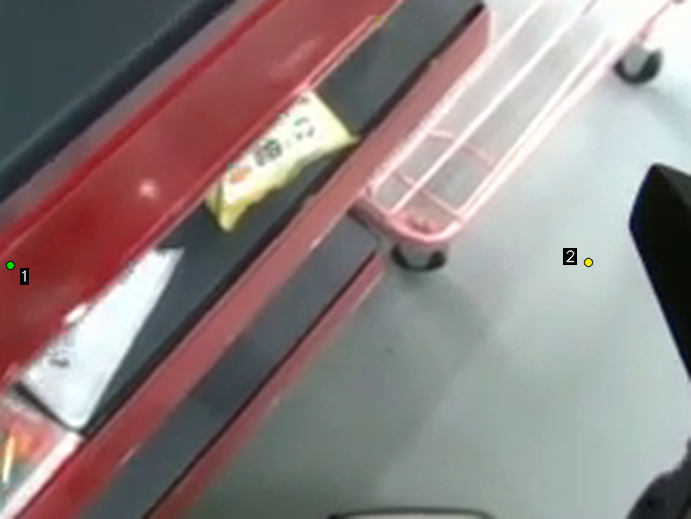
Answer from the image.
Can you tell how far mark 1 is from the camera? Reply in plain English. Depth: 0.23m.
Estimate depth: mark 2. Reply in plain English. 1.48m from the camera.
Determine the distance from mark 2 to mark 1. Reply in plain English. Close to 1.32m.
